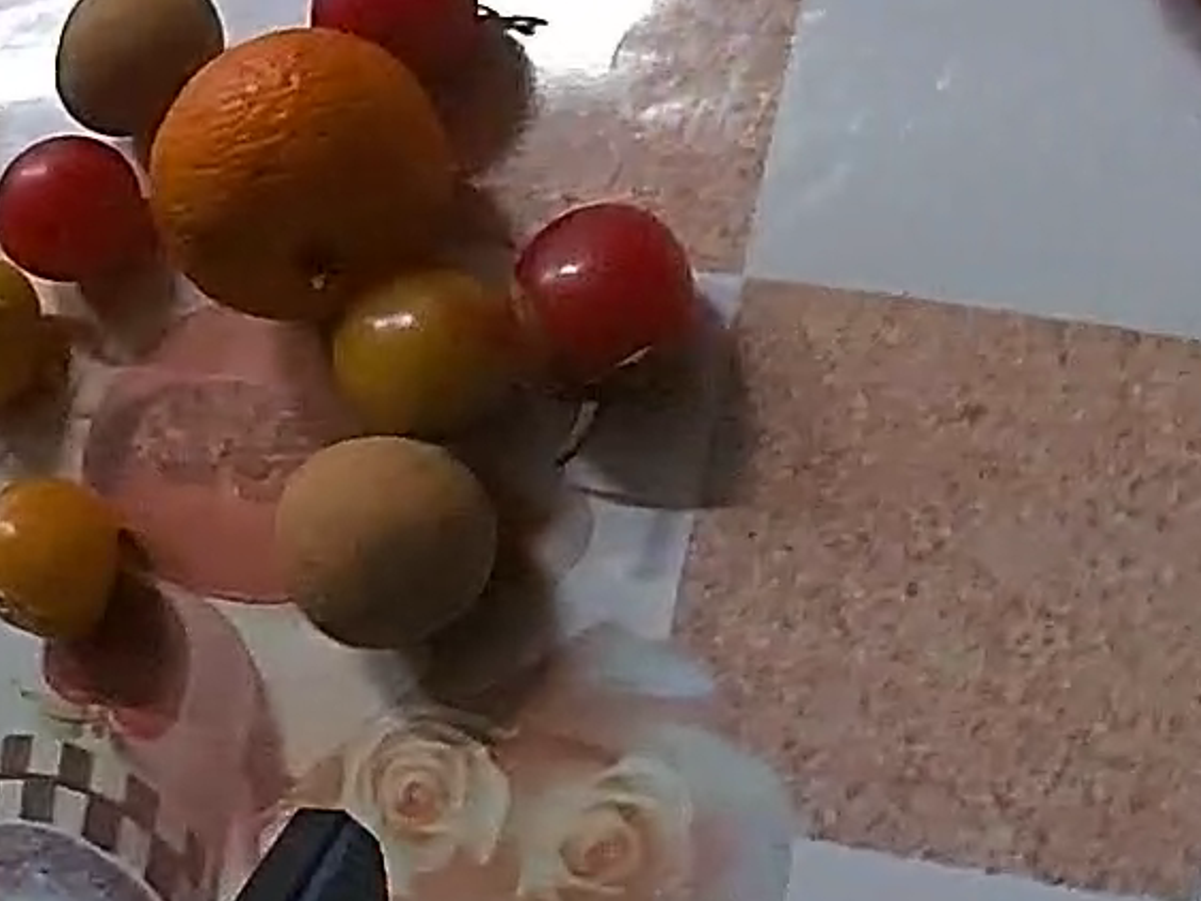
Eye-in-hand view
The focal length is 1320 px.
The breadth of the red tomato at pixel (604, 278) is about 19 mm.
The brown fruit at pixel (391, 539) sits 137 mm from the camera.
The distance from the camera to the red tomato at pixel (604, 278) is 139 mm.
